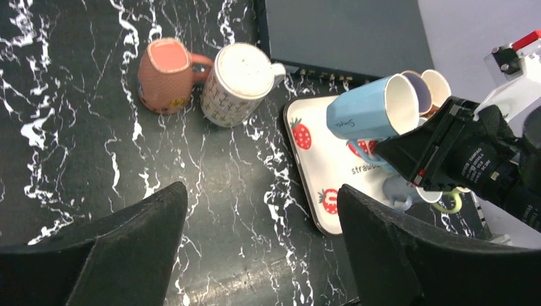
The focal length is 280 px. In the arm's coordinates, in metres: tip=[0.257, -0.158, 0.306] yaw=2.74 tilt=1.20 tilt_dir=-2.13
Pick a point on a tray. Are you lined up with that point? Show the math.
Tray: at (331, 166)
Where the gripper would land if lowered vertically: (186, 220)
Gap right in the picture ≈ 0.260 m
Gap up in the picture ≈ 0.108 m
Picture right, in the arm's axes = (cos(yaw), sin(yaw)) = (cos(2.74), sin(2.74)) = (-0.920, 0.391)
Picture up, in the arm's axes = (-sin(yaw), cos(yaw)) = (-0.391, -0.920)
Move = gap right * picture right + gap up * picture up = 0.260 * (-0.920, 0.391) + 0.108 * (-0.391, -0.920) = (-0.281, 0.002) m
Goal = tip + move = (0.257, -0.158) + (-0.281, 0.002) = (-0.024, -0.156) m
Length of the move = sqrt((-0.281)^2 + 0.002^2) = 0.281 m
Lined up (within 0.02 m)? 0.281 >= 0.02, so no
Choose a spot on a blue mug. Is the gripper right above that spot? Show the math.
Blue mug: at (372, 113)
Where the gripper would land if lowered vertically: (186, 220)
Gap right in the picture ≈ 0.193 m
Gap up in the picture ≈ 0.126 m
Picture right, in the arm's axes = (cos(yaw), sin(yaw)) = (cos(2.74), sin(2.74)) = (-0.920, 0.391)
Picture up, in the arm's axes = (-sin(yaw), cos(yaw)) = (-0.391, -0.920)
Move = gap right * picture right + gap up * picture up = 0.193 * (-0.920, 0.391) + 0.126 * (-0.391, -0.920) = (-0.227, -0.040) m
Goal = tip + move = (0.257, -0.158) + (-0.227, -0.040) = (0.030, -0.198) m
Length of the move = sqrt((-0.227)^2 + (-0.040)^2) = 0.230 m
Lined up (within 0.02 m)? 0.230 >= 0.02, so no
